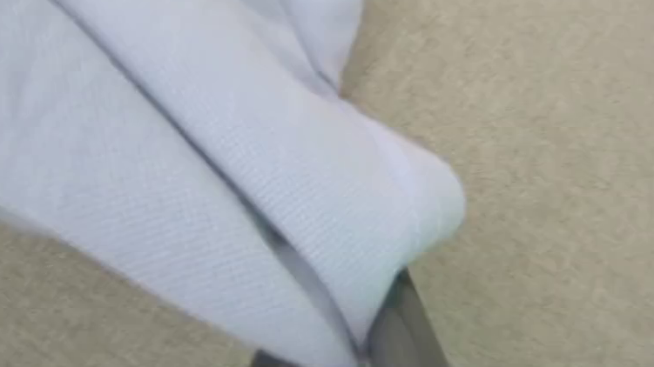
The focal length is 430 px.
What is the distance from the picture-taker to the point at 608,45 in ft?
0.630

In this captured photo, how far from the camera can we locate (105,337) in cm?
12.1

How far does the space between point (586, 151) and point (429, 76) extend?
3.00 inches

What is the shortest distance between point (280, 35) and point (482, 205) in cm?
9.2

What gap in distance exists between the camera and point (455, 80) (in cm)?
16.0

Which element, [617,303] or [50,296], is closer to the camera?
[50,296]

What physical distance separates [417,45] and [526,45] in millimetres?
54

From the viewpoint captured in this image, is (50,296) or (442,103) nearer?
(50,296)

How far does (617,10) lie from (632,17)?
1.0cm

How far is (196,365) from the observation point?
0.125 metres

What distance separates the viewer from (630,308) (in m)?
0.163

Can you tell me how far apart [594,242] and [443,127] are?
7.7cm

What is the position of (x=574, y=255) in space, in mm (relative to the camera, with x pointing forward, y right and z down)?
(160, 94, 28)

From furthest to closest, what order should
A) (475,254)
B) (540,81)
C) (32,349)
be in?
(540,81)
(475,254)
(32,349)

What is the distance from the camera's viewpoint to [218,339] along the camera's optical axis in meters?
0.127

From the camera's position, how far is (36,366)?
0.381 feet

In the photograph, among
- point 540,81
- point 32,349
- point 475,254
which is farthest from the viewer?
point 540,81

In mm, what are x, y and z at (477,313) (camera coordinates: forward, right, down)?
(145, 51, 44)

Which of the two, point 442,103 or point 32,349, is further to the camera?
point 442,103

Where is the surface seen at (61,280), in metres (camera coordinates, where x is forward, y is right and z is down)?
(0.120, -0.072, 0.026)

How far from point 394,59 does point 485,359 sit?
0.109 metres

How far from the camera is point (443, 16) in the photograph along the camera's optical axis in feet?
0.543

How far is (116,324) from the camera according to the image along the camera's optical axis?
0.122 meters
